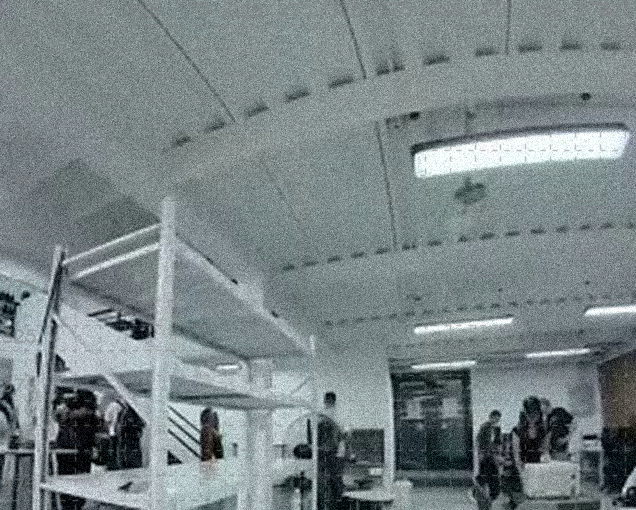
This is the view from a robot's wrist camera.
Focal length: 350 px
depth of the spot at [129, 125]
About 6 feet.

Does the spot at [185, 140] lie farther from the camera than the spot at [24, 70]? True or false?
True.

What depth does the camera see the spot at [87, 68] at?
About 5 feet.

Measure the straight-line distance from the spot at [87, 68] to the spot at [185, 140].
About 2 feet.

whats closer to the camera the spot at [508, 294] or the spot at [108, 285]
The spot at [108, 285].

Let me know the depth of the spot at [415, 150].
About 6 feet.

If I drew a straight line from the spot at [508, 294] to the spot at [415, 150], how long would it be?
About 12 feet.

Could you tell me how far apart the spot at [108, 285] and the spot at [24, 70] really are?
About 4 feet.

